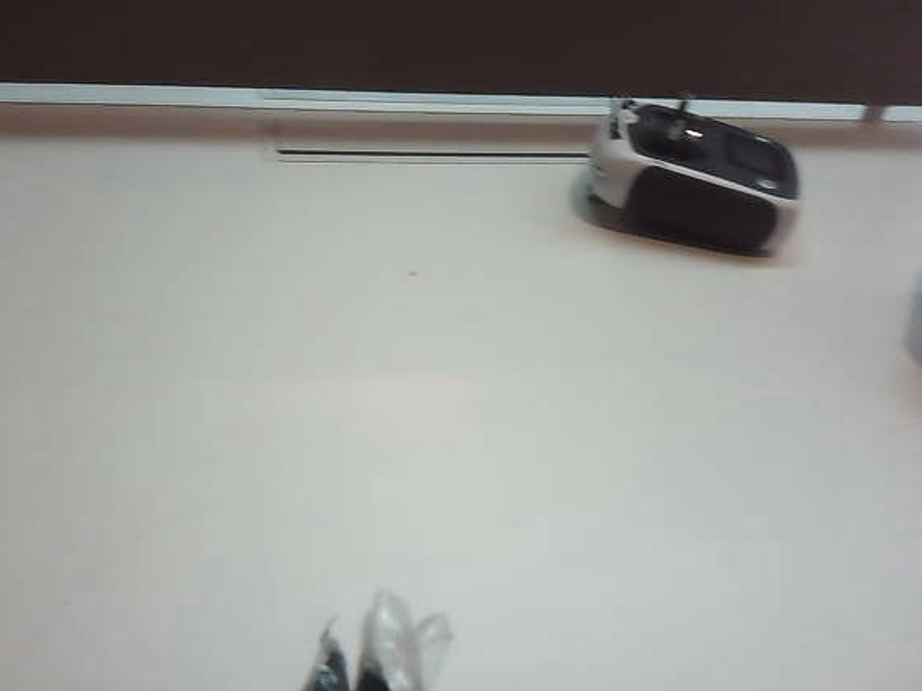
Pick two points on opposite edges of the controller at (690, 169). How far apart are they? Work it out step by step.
Actual size ≈ 14.7 cm
Opposite edges: (593, 143), (798, 199)
Size in pixels = √((798 − 593)² + (199 − 143)²) = 213 px
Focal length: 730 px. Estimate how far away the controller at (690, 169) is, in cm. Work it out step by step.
Distance = focal length × actual size ÷ size in pixels = 730 × 14.7 ÷ 213 = 50.4 cm
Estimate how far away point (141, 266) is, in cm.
44.8
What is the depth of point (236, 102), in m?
0.73
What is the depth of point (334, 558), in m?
0.27
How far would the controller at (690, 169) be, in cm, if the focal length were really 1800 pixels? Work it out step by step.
Distance = focal length × actual size ÷ size in pixels = 1800 × 14.7 ÷ 213 = 124.2 cm
